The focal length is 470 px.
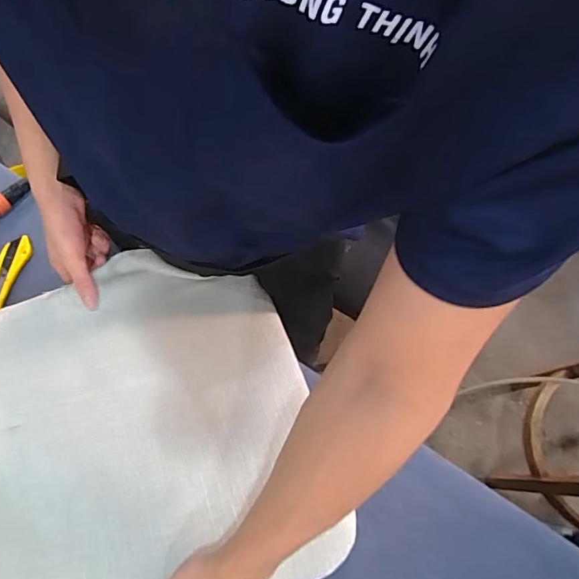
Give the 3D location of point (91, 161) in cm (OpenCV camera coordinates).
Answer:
(-15.2, -9.7, 34.1)

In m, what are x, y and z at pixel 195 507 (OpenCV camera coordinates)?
(-0.107, 0.246, 0.506)

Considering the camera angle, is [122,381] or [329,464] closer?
[329,464]

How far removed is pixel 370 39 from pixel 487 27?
4.3 cm

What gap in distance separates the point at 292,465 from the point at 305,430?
33 mm

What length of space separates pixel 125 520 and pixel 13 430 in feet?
0.56

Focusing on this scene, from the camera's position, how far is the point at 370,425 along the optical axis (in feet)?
1.05

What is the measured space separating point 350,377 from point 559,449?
1.44 metres

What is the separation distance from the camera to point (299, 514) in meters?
0.37

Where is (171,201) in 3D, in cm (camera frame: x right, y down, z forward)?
(-9.1, -6.6, 34.9)

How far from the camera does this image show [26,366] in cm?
52.9

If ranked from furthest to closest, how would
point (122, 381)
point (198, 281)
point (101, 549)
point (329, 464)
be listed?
point (198, 281) > point (122, 381) > point (101, 549) > point (329, 464)

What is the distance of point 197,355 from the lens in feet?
1.87

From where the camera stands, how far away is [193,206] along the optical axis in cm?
34.5

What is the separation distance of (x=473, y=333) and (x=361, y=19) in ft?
0.57

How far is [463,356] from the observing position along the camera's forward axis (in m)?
0.30

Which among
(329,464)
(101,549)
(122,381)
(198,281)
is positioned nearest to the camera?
(329,464)

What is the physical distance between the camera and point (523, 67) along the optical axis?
0.19 meters

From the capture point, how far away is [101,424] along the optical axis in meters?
0.52

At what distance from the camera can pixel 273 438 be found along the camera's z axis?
0.56 metres

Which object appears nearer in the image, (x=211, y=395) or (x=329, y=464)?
(x=329, y=464)

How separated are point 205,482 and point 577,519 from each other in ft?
3.32
